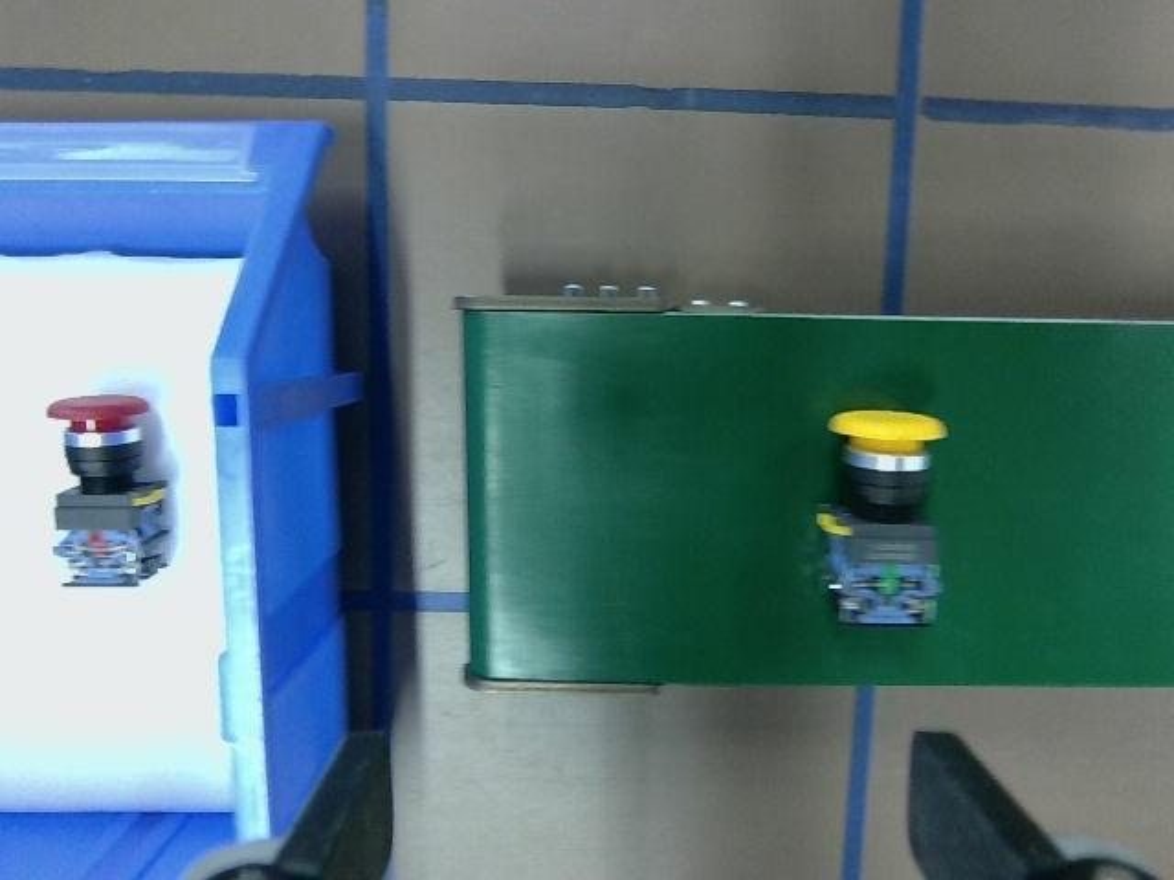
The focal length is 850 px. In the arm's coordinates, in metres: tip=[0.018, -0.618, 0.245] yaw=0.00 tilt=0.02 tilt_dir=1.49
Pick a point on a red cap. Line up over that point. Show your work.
Red cap: at (99, 411)
Where the gripper would land: (625, 546)
Offset right in the image ≈ -0.214 m
Offset up in the image ≈ 0.057 m
Image right, in the arm's axes = (cos(yaw), sin(yaw)) = (cos(0.00), sin(0.00)) = (1.000, 0.000)
Image up, in the arm's axes = (-sin(yaw), cos(yaw)) = (0.000, 1.000)
Move = offset right · image right + offset up · image up = -0.214 · (1.000, 0.000) + 0.057 · (0.000, 1.000) = (-0.214, 0.057) m
Target = tip + move = (0.018, -0.618) + (-0.214, 0.057) = (-0.196, -0.561) m
Length of the move = √((-0.214)² + 0.057²) = 0.221 m
Lined up to begin with (within 0.02 m)? 0.221 ≥ 0.02, so no
